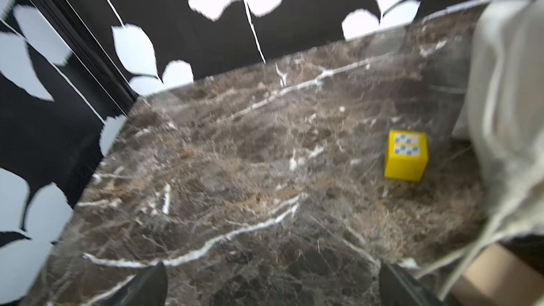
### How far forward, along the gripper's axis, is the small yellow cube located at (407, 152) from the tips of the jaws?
Still 4.0 in.

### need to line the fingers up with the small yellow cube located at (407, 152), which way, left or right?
Right, as far as I can tell.

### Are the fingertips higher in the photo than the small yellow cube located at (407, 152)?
No.

